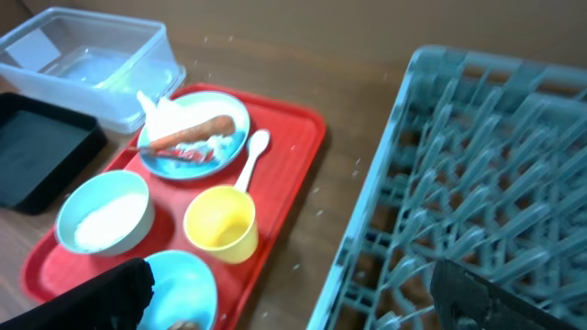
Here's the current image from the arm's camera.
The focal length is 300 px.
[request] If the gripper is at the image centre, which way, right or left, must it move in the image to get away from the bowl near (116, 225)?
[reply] right
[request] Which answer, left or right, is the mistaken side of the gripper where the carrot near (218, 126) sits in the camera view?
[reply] right
